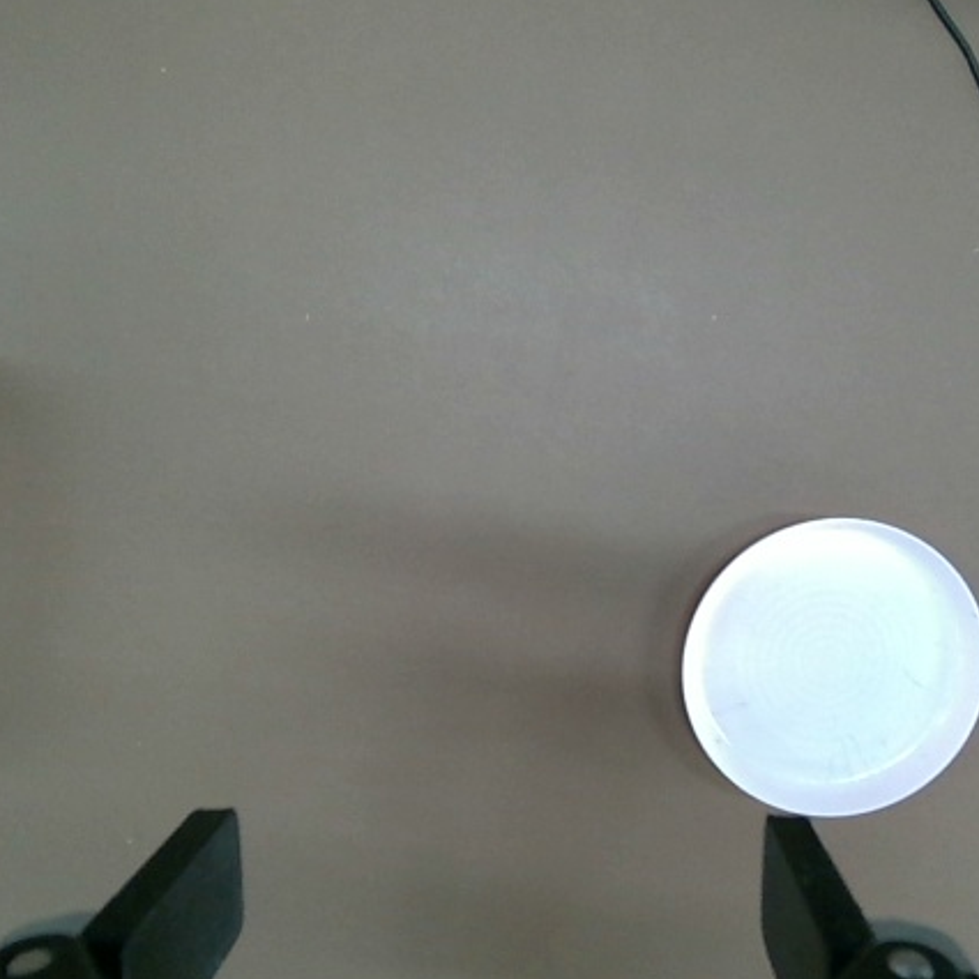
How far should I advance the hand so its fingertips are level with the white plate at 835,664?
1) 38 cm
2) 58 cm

1)

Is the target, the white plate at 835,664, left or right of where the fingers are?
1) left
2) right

2)

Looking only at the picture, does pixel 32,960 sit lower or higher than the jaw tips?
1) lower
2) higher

1)

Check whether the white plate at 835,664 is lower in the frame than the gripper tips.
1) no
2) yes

1)

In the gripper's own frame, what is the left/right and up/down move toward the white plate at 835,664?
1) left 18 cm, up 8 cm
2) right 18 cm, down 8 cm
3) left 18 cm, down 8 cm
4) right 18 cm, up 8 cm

2)

